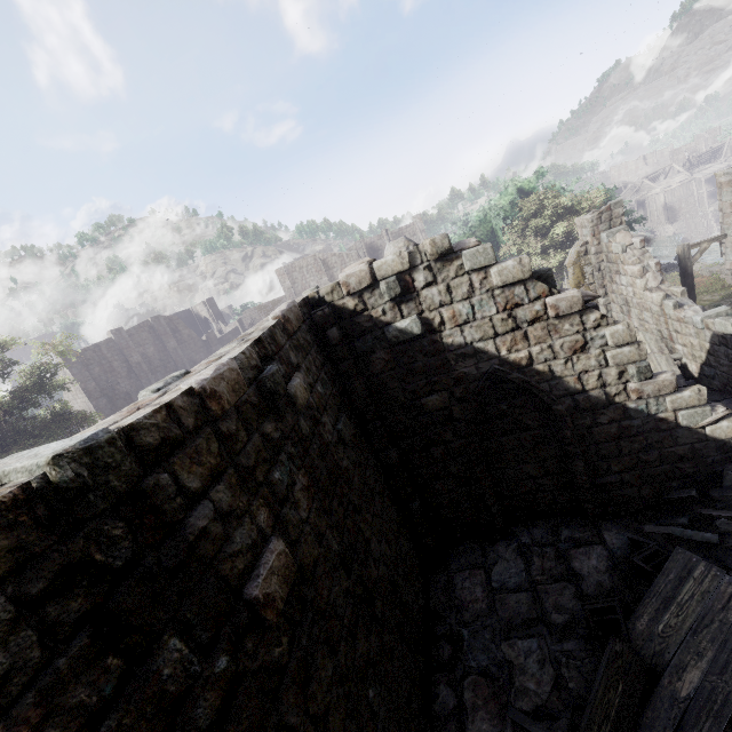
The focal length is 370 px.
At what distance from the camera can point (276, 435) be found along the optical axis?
404cm

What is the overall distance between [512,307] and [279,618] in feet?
19.7

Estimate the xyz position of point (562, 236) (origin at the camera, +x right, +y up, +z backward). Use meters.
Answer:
(14.35, 9.50, -26.78)

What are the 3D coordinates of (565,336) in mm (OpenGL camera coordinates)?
(3747, 548, -6871)

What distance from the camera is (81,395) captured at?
3709cm

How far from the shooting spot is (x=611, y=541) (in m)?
7.60

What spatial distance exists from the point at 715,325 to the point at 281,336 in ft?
38.3

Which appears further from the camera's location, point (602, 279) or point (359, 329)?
point (602, 279)

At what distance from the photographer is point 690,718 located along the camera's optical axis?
4.73m

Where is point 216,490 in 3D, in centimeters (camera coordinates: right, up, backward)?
(-117, -98, -288)

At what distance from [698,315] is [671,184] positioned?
79.7 m

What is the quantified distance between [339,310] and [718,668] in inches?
300

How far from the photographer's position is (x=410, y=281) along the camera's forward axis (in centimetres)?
686

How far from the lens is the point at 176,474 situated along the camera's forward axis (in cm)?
255

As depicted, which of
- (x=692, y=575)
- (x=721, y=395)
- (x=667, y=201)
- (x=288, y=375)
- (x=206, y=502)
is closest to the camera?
(x=206, y=502)

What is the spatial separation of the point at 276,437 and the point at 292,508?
768 mm

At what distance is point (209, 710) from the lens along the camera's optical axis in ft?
7.46

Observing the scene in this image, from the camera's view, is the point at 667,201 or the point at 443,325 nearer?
the point at 443,325

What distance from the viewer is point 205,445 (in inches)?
114

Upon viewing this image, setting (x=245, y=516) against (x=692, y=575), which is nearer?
(x=245, y=516)

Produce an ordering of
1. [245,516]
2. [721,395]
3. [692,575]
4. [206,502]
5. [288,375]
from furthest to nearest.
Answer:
[721,395]
[692,575]
[288,375]
[245,516]
[206,502]

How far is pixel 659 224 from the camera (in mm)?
66375

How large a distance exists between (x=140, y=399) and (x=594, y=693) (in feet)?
22.7
